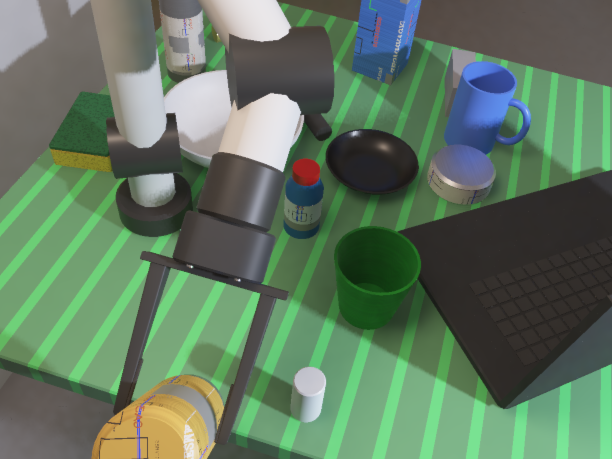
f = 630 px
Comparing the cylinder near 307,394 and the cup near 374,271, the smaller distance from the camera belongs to the cylinder.
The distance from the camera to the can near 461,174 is 79.3 cm.
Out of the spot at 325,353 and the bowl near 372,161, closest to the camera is the spot at 325,353.
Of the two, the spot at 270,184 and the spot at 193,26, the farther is the spot at 193,26.
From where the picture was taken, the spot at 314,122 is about 85.8 cm away.
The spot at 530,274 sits 72.2 cm from the camera.
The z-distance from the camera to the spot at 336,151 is 83.6 cm.
